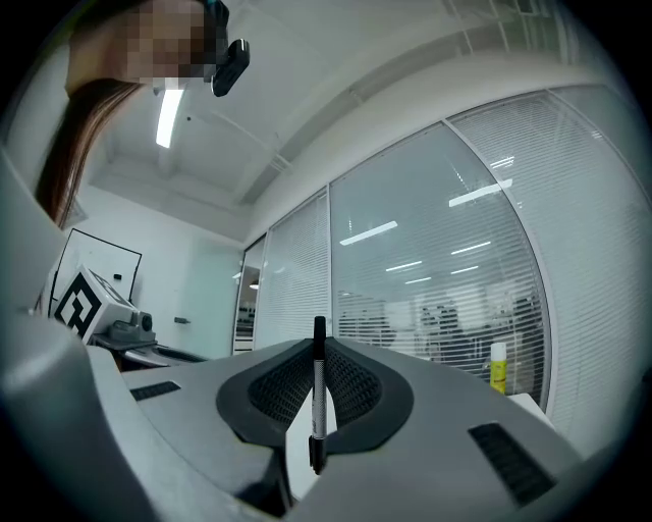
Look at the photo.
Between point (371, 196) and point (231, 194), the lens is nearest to point (371, 196).
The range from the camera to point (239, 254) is 245 centimeters.
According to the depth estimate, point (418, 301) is 63 centimeters from the camera.
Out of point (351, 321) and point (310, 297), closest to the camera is point (351, 321).
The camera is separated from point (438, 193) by 68 centimeters.
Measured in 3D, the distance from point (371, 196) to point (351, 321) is 82 centimeters.
